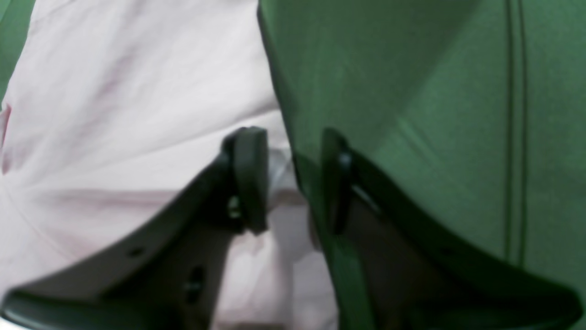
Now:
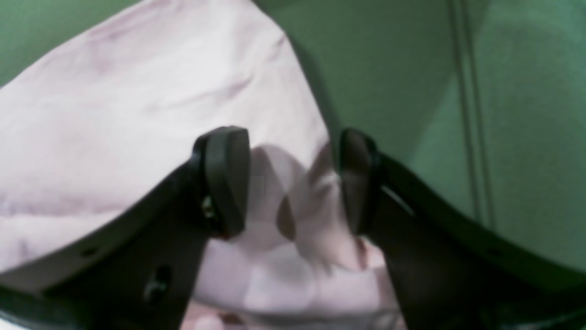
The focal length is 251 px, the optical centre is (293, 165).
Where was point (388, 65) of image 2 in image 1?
out of view
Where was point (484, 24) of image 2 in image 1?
out of view
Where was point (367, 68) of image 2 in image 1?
out of view
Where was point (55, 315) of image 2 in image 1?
on the gripper
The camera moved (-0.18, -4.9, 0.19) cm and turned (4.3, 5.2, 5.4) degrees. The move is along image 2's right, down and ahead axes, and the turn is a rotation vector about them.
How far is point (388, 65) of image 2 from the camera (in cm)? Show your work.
In image 1: out of view, so can't triangulate
Depth by eye ≈ 13.0 cm
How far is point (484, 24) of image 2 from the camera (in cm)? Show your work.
In image 1: out of view, so can't triangulate
Depth by eye ≈ 12.8 cm
